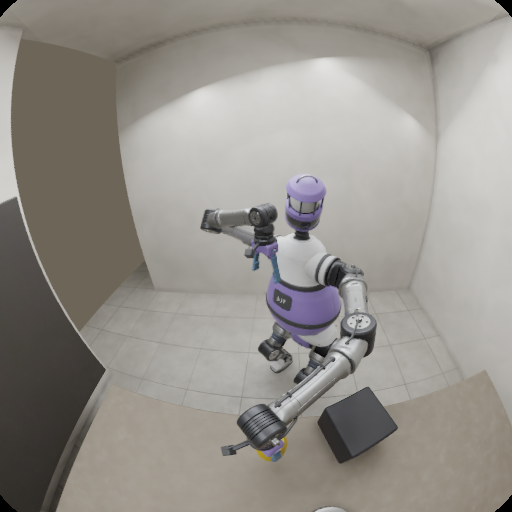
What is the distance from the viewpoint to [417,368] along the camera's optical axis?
129.7 cm

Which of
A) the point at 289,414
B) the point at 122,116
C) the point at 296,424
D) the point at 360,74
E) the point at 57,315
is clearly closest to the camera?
the point at 289,414

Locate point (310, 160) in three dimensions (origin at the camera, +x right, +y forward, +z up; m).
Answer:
(0.494, 1.737, 0.865)

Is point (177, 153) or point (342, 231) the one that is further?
point (342, 231)

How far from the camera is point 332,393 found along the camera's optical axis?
1.307 metres

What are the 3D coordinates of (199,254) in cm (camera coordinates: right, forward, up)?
(-63.4, 231.1, 1.7)

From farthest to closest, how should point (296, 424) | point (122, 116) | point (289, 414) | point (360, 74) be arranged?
point (122, 116)
point (360, 74)
point (296, 424)
point (289, 414)

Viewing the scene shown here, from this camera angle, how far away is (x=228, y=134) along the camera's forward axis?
1690 mm

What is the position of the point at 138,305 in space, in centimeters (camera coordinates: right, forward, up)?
(-151.4, 238.2, -63.8)

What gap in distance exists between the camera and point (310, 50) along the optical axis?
1211mm

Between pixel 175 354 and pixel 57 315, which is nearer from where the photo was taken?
pixel 57 315

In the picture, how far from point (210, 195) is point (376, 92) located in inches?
76.39

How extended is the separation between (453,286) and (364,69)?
223.4cm

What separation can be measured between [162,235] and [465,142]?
3279mm

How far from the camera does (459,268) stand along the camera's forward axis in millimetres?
1331

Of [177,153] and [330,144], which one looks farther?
[177,153]

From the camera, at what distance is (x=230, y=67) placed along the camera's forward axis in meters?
1.365

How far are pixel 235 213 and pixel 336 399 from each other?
1503mm

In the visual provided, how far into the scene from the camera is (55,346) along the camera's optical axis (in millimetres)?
643

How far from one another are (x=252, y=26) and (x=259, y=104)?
0.895m

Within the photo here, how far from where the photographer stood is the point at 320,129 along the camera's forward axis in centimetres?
158.9

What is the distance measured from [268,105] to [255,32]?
828mm

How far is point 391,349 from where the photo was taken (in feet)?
5.105
